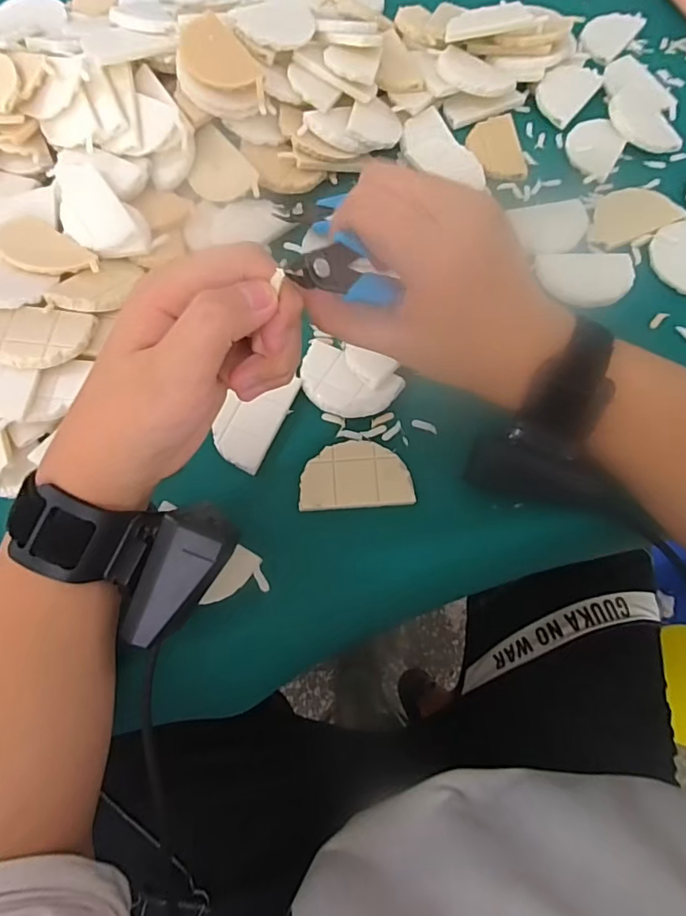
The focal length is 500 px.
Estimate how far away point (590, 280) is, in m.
0.36
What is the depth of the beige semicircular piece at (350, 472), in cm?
30.8
